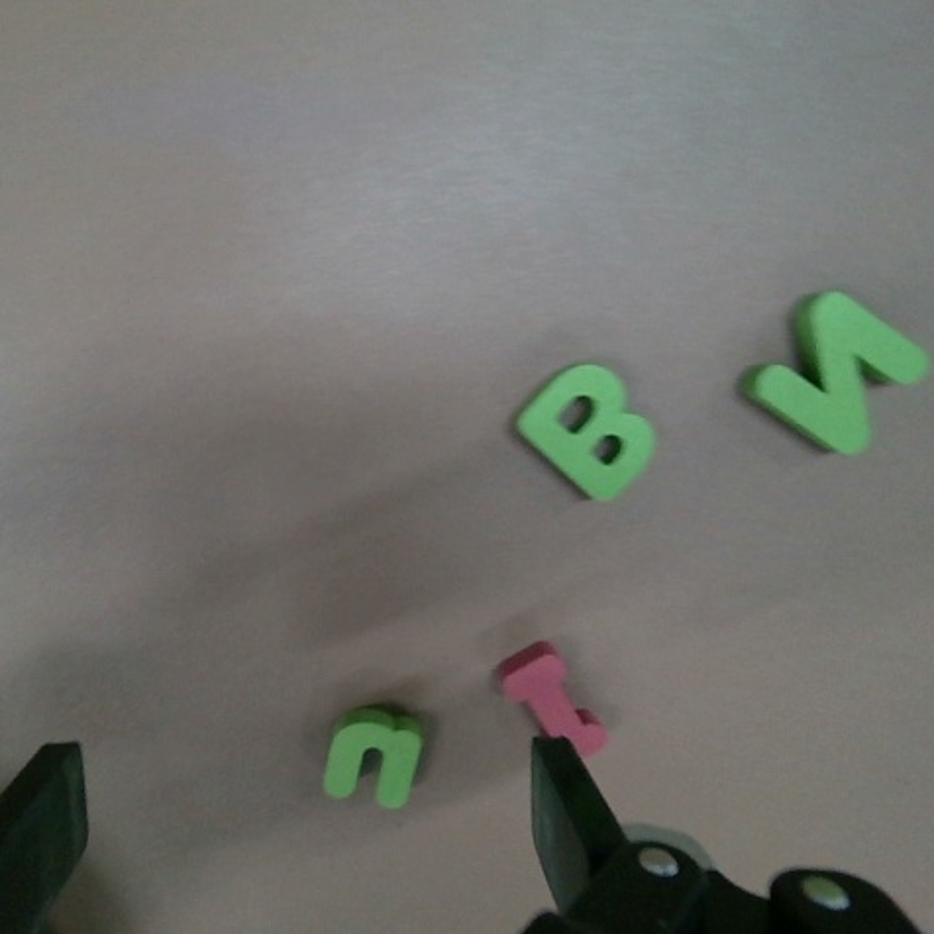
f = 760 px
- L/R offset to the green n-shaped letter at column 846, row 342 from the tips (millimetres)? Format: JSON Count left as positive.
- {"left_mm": -127}
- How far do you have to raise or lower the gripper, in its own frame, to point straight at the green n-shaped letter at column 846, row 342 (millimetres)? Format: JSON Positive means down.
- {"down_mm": -89}
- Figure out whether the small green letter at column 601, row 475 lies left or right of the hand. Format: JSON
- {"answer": "right"}
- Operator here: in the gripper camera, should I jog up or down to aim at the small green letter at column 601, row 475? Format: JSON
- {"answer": "up"}
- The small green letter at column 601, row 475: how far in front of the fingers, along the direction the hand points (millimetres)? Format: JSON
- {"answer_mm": 29}
